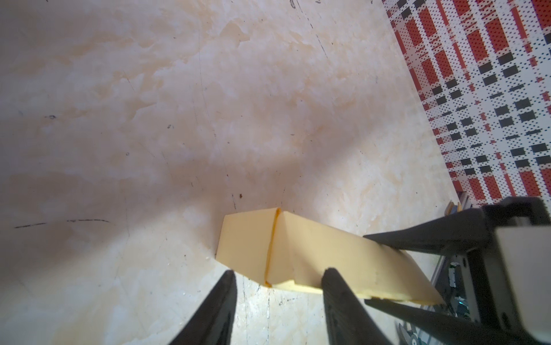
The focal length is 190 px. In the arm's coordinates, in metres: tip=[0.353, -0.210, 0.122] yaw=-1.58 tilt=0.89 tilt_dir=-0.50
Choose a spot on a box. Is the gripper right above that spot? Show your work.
Box: pixel (313, 251)
Going straight down, the gripper lands at: (273, 280)
Gap right in the picture ≈ 0.023 m
Gap up in the picture ≈ 0.012 m
Picture right, in the arm's axes = (cos(yaw), sin(yaw)) = (cos(-1.58), sin(-1.58)) = (-0.009, -1.000)
Picture up, in the arm's axes = (-sin(yaw), cos(yaw)) = (1.000, -0.009)
Move = gap right × picture right + gap up × picture up = 0.023 × (-0.009, -1.000) + 0.012 × (1.000, -0.009) = (0.012, -0.023) m
Goal = tip + move = (0.353, -0.210) + (0.012, -0.023) = (0.365, -0.233) m
Distance to move = √(0.012² + (-0.023)²) = 0.026 m
Lined up (within 0.02 m)? 0.026 ≥ 0.02, so no
